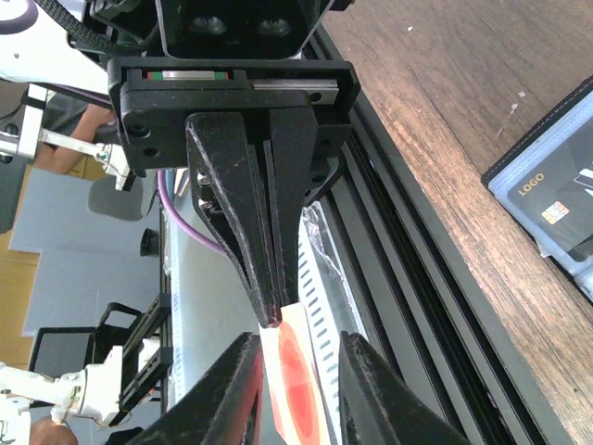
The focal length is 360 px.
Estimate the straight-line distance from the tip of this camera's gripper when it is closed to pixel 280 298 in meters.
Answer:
0.035

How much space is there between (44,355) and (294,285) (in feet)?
8.115

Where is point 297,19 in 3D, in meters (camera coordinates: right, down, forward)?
(0.001, -0.057, 0.101)

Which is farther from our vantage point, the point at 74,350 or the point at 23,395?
the point at 74,350

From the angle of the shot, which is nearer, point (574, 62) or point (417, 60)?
point (574, 62)

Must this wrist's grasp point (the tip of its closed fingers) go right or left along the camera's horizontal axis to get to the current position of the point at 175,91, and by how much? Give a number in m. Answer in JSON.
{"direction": "left", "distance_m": 0.044}

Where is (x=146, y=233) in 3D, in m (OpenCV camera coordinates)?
(-1.355, 0.099, 3.304)

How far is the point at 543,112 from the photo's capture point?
22.2 centimetres

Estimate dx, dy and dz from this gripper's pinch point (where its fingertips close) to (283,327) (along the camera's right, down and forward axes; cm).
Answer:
(-0.6, 0.2, 2.9)

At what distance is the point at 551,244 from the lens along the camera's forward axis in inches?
7.72

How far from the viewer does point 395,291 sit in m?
0.286

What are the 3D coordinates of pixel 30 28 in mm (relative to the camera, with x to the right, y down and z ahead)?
(-185, -136, 250)

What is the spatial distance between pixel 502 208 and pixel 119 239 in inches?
135.30

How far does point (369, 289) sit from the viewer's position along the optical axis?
1.028 feet

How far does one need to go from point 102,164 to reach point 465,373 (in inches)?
52.90

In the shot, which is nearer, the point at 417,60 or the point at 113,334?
the point at 417,60

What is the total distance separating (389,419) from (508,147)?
0.769 feet

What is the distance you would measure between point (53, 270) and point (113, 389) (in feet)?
8.217

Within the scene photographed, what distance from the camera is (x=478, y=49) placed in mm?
268

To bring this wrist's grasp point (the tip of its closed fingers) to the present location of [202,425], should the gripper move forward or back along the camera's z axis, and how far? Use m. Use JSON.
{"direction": "back", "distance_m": 0.042}

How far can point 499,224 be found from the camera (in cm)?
23.1

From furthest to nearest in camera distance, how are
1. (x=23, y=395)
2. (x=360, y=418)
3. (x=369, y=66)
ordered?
(x=23, y=395), (x=369, y=66), (x=360, y=418)

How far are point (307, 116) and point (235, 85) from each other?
0.029m

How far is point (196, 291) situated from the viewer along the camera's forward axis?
2.039ft

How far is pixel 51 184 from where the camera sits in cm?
317.9

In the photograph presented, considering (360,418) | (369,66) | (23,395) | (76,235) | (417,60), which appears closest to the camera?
(360,418)

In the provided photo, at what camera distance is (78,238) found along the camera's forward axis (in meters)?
3.044
